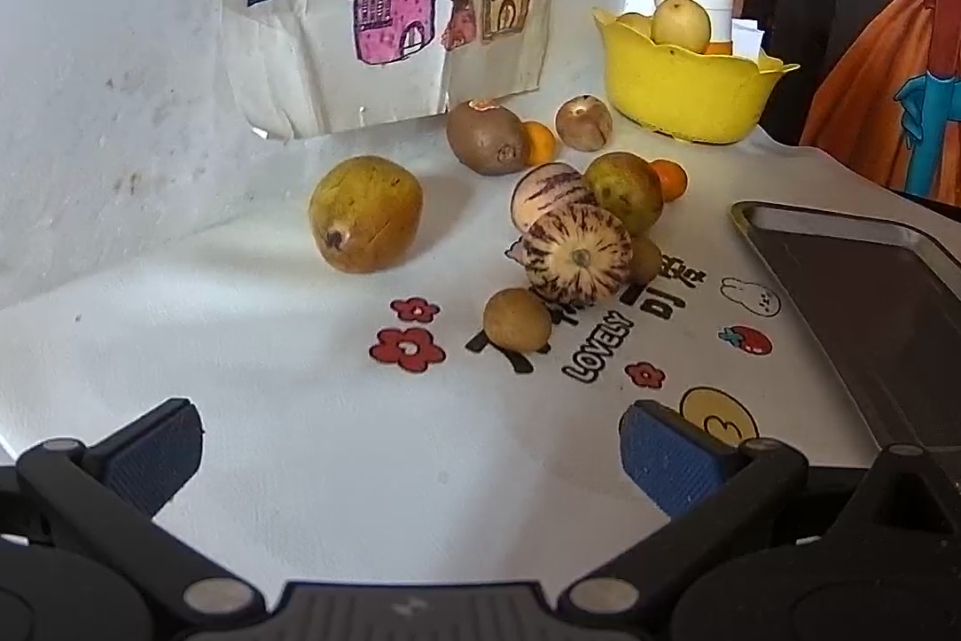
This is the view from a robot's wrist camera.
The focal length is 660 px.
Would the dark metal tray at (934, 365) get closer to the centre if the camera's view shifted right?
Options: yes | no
yes

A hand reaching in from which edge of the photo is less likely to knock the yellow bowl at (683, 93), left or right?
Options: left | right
left

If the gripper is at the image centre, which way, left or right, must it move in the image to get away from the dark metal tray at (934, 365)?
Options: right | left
left

